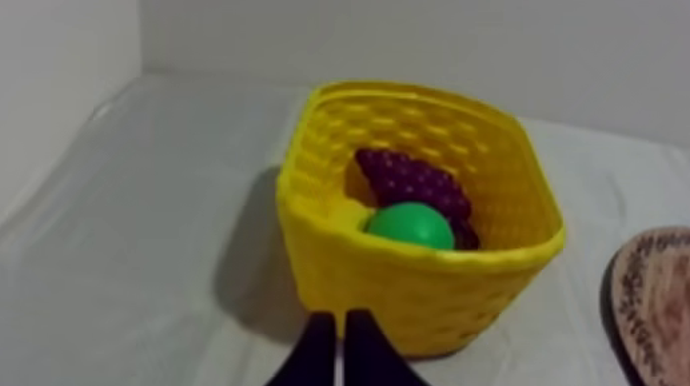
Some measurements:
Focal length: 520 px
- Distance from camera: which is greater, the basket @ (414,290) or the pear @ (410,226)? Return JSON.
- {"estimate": "pear"}
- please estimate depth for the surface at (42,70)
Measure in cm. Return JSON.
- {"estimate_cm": 46.1}
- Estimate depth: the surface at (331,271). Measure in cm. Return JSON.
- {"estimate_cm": 30.9}
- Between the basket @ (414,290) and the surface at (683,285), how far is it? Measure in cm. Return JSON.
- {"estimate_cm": 29.5}
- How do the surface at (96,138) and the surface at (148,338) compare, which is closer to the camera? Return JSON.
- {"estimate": "surface at (148,338)"}
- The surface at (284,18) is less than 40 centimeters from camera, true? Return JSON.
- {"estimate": false}
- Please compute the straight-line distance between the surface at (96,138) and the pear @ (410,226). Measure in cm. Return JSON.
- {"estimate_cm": 40.2}
